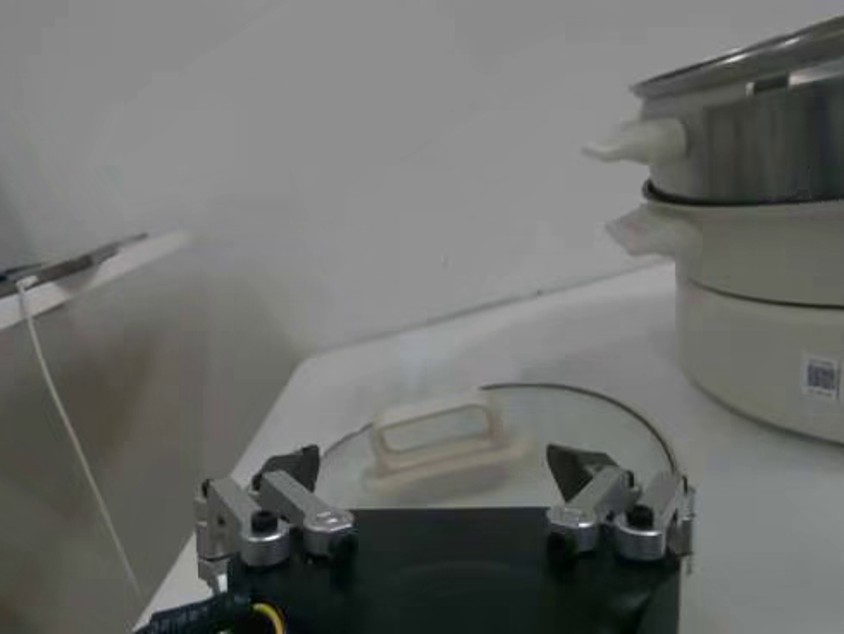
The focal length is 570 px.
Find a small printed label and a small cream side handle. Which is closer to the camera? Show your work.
Small printed label: pixel (822, 374), depth ≈ 30.0 cm
Small cream side handle: pixel (646, 142), depth ≈ 33.3 cm
Comparison: 30.0 < 33.3
Closer to the camera: small printed label
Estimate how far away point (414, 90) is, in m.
0.650
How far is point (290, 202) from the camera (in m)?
0.703
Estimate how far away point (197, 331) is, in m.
0.769
